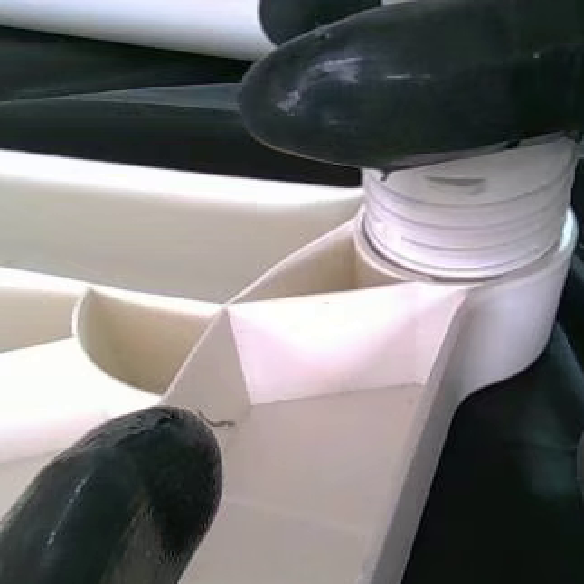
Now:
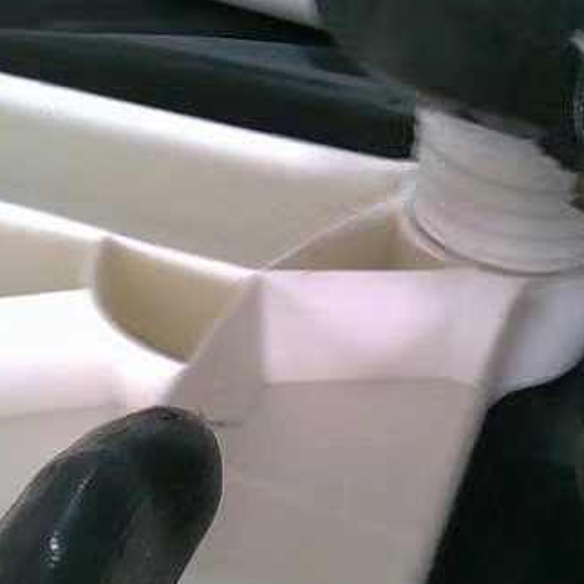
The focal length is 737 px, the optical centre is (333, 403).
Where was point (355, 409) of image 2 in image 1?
[331, 422]
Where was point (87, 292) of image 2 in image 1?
[75, 340]
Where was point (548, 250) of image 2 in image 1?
[494, 255]
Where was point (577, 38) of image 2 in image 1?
moved
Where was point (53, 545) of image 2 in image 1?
on the gripper
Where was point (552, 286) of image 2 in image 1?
[502, 287]
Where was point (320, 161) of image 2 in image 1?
[280, 198]
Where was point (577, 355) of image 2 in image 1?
[536, 349]
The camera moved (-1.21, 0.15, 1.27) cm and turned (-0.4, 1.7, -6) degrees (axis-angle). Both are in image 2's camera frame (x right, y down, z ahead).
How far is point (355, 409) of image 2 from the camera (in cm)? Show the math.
Same point in image 1: (331, 422)
Lens distortion: small
With the camera's turn undone = (331, 422) rotated by (0.4, -1.7, 6) degrees = (307, 415)
Shift in x = 307 − 355 = -48 px
Pixels from centre = 307 − 333 = -26 px
Depth = (focal length × move right − pixels from centre × move ahead) / shift = (737 × (-1.21) − (-26) × 1.27) / (-48) = (-891.77 − (-33.02)) / (-48) = -858.75 / (-48) = 17.9 cm
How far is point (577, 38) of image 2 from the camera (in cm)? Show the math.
Same point in image 1: it moved, so can't triangulate
Estimated depth ≈ 9.7 cm
